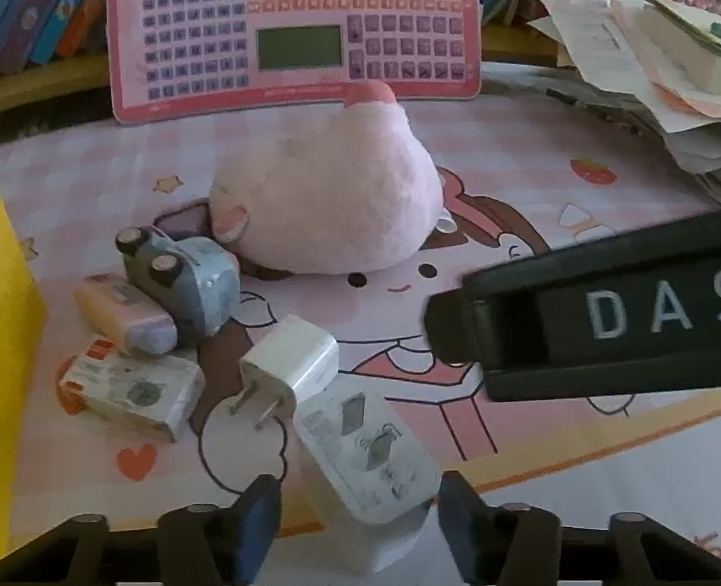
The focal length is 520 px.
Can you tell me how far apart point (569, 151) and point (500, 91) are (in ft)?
0.390

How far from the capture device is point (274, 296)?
0.250 meters

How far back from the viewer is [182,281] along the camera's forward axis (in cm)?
20.0

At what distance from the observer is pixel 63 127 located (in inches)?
16.10

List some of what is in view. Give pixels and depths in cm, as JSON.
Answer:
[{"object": "small printed carton", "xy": [131, 386], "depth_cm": 18.9}, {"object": "grey toy car", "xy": [183, 271], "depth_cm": 20.1}, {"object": "large white charger", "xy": [364, 470], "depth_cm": 13.1}, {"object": "pink-and-purple eraser", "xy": [123, 313], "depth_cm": 19.7}, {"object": "pink plush", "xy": [326, 204], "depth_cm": 21.8}, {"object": "small white plug", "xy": [287, 366], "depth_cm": 18.7}]

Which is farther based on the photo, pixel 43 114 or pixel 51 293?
pixel 43 114

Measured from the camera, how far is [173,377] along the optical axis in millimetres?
193

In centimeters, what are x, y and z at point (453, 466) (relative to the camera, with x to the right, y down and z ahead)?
(3.5, 6.5, 18.8)

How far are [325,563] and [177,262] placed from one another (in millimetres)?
127

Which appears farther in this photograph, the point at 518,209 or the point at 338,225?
the point at 518,209

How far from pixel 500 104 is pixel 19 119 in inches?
18.67

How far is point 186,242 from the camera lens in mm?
218

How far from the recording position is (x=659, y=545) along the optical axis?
74 mm

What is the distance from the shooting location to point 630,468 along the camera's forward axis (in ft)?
0.617

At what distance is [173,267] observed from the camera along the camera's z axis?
198mm

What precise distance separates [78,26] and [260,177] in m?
0.369

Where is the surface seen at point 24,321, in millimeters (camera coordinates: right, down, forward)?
(-157, 9, 209)

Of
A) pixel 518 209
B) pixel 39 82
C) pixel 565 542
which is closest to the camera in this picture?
pixel 565 542
